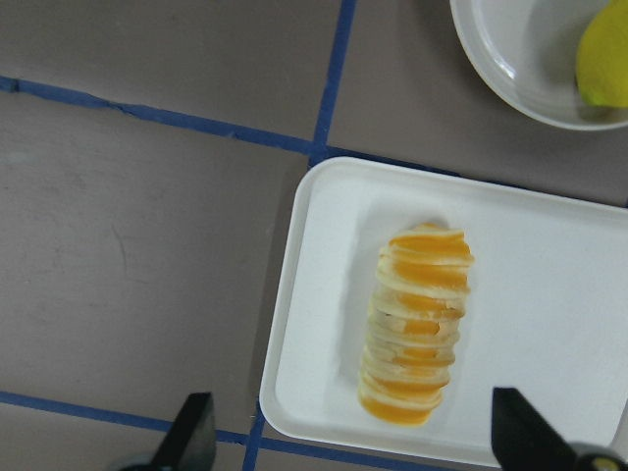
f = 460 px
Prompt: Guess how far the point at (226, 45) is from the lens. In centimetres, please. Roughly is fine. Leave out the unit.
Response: 31

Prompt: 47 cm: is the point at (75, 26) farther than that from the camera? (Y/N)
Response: N

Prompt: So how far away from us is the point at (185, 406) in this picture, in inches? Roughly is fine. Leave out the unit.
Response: 5

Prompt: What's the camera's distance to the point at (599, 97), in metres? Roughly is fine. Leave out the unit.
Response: 0.29

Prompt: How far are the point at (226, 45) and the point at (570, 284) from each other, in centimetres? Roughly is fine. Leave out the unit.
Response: 31

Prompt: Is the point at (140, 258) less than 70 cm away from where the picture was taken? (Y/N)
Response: Y

